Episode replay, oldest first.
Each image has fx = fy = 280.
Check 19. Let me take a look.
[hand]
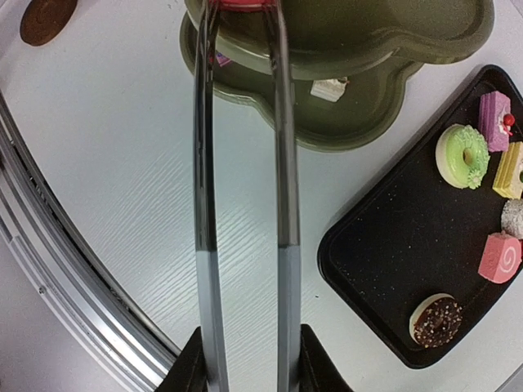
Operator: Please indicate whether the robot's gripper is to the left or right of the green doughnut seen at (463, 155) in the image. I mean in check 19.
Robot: Left
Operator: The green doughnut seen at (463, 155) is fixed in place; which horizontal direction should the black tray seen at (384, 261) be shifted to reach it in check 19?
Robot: Right
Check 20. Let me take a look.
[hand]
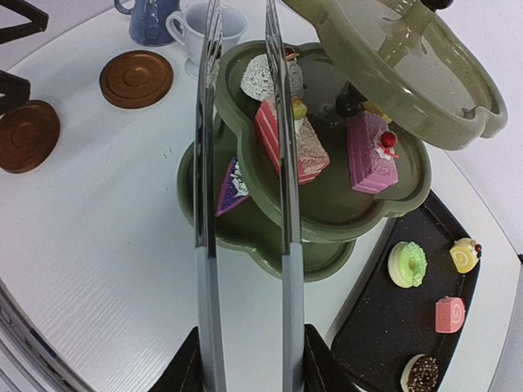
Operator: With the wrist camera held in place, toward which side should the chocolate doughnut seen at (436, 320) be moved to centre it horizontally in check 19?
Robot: Left
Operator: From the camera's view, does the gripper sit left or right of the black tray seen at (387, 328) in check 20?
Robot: Left
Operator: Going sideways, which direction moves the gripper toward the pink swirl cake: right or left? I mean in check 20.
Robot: Right
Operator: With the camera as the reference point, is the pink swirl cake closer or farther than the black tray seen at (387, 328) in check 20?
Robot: Closer
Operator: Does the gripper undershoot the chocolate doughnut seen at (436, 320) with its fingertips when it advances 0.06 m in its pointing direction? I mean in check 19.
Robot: Yes
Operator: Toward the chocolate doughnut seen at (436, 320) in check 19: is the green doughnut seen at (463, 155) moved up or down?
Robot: Down
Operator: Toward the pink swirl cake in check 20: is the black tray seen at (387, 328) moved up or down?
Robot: Up
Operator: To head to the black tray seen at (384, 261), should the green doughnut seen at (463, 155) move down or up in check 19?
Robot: Down
